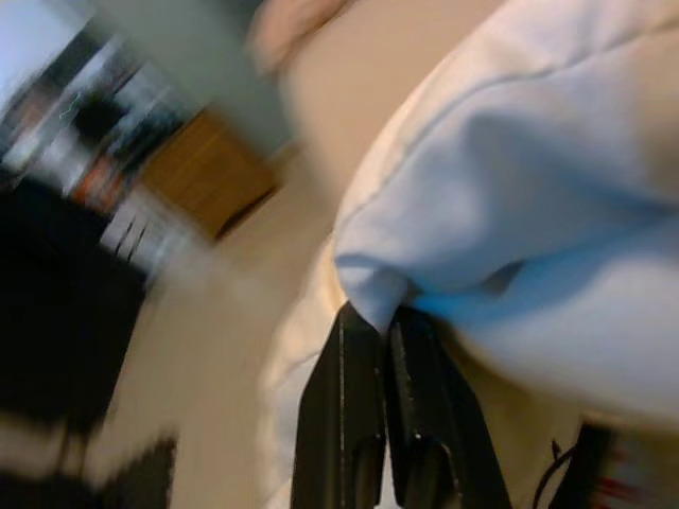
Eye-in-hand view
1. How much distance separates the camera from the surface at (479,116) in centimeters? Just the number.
6.5
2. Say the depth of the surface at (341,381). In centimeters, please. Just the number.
7.3
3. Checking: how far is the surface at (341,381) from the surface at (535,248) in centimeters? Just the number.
3.9
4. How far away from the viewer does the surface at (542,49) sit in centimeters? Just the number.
6.4
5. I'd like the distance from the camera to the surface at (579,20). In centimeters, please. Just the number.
6.3
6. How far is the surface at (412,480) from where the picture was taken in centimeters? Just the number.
6.8
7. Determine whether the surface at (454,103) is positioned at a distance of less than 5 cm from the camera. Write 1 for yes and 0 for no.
0
